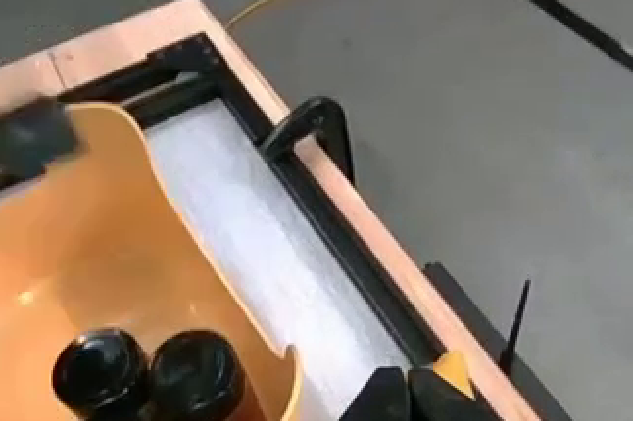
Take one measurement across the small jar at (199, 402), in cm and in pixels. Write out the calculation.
Physical size ≈ 4.2 cm
Opposite edges: (164, 420), (246, 379)
Apparent size = sqrt((246 - 164)^2 + (420 - 379)^2) = 92 px
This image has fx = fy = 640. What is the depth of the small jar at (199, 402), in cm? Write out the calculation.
Depth = focal length * physical size / apparent size = 640 * 4.2 / 92 = 29.2 cm
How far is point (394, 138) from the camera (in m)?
1.774
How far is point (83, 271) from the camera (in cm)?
46.6
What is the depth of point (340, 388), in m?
0.404
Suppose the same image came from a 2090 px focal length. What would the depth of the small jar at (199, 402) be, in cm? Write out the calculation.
Depth = focal length * physical size / apparent size = 2090 * 4.2 / 92 = 95.4 cm
